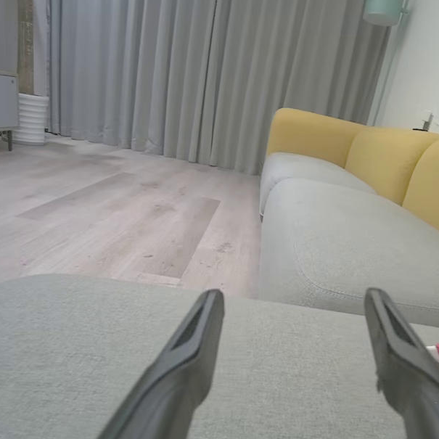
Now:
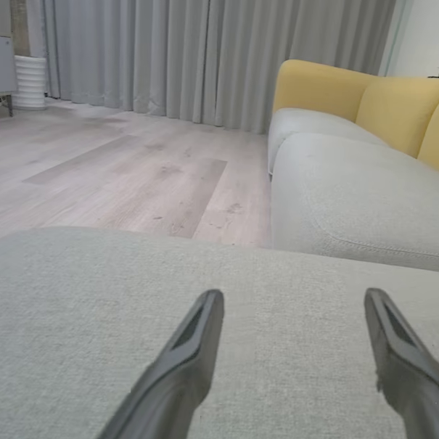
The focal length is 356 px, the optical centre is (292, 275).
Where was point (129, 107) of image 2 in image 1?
[127, 145]
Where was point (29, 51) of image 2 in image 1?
[33, 90]
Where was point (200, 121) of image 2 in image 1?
[196, 161]
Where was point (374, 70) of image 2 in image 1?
[364, 118]
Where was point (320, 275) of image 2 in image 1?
[299, 329]
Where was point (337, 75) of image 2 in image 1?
[328, 124]
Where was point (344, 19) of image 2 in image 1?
[335, 73]
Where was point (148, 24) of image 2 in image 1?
[150, 69]
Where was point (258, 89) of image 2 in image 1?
[253, 133]
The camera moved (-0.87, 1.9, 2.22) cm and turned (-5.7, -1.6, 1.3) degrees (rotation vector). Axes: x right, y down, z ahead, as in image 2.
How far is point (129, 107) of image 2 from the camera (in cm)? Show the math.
Match in image 1: (127, 145)
Lens distortion: small
With the camera's turn undone = (127, 145) rotated by (5.7, 1.6, -1.3) degrees = (129, 109)
Parallax in y = 109 - 107 = 2 px, too small to triangulate
Depth by eye: about 317.2 cm
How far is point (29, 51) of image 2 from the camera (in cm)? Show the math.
Match in image 1: (33, 90)
Lens distortion: too large to triangulate
Depth by eye: about 241.8 cm
